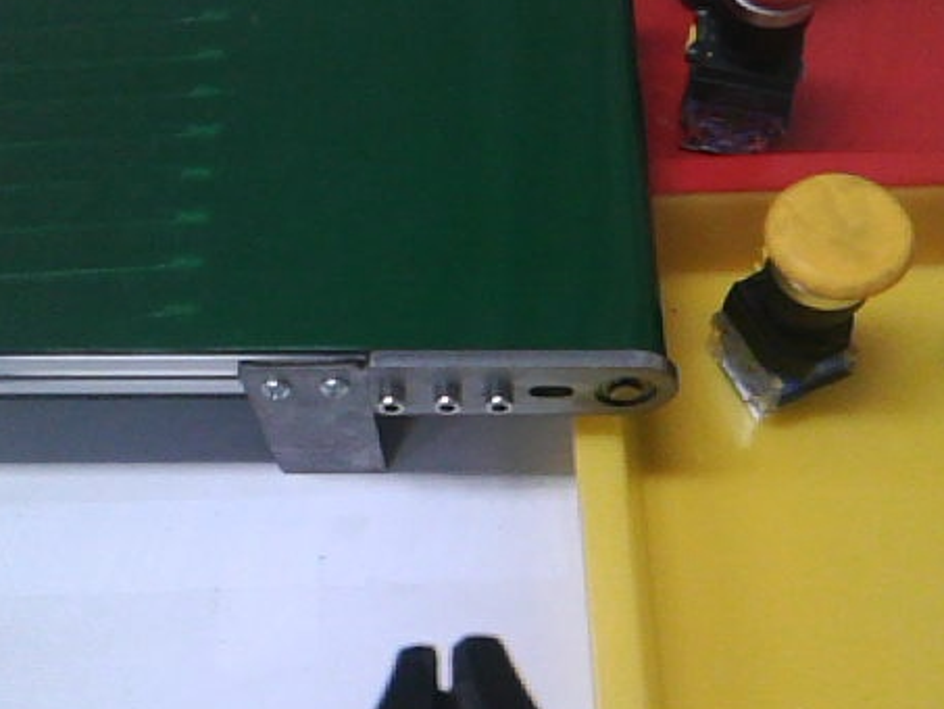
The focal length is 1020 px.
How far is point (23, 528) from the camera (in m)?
0.33
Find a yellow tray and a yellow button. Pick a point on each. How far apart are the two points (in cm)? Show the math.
Yellow tray: at (853, 593), depth ≈ 30.3 cm
Yellow button: at (838, 236), depth ≈ 26.5 cm
Offset in the image plane ≈ 9.9 cm
Depth offset = 30.3 − 26.5 = 3.8 cm
Distance = √(offset in the image plane² + depth offset²) = √(9.9² + 3.8²) = 10.6 cm
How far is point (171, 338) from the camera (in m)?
0.27
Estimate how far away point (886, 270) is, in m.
0.26
